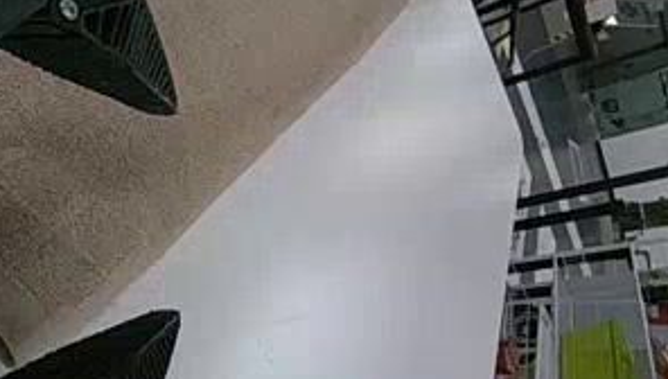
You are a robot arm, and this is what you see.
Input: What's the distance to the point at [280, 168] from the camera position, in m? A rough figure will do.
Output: About 0.36 m.
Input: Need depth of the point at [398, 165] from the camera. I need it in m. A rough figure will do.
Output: About 0.52 m.
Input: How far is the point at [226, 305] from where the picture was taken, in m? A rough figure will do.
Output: About 0.29 m.
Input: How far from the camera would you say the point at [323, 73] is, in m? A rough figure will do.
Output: About 0.43 m.
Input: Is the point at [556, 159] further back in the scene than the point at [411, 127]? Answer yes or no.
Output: Yes.
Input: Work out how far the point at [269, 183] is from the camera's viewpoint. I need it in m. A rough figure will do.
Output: About 0.35 m.
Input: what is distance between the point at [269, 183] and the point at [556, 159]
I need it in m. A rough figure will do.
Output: About 6.58 m.
